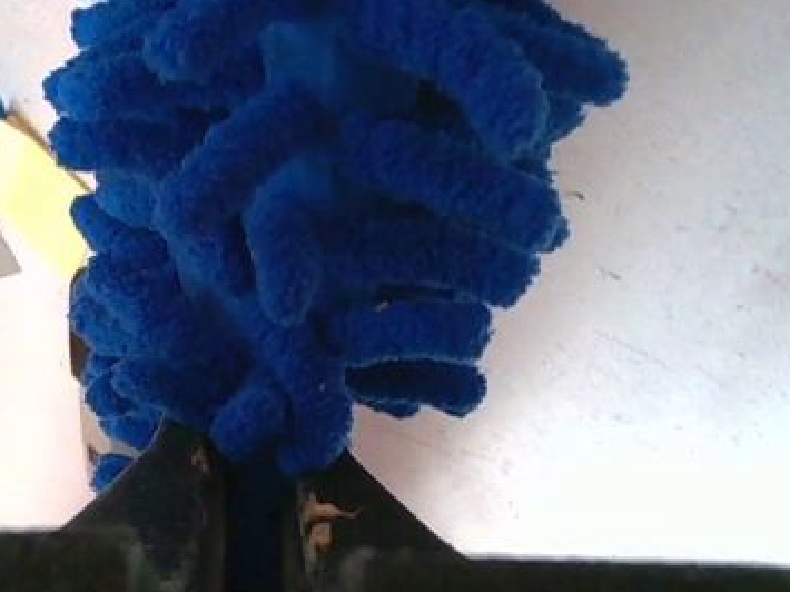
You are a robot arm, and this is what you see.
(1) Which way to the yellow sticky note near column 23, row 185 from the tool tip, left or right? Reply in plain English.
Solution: For alignment with the yellow sticky note near column 23, row 185, the direction of travel is left.
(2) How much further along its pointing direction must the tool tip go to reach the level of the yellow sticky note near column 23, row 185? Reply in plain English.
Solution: For the fingertips to be even with the yellow sticky note near column 23, row 185, the arm must advance 25.0 centimetres.
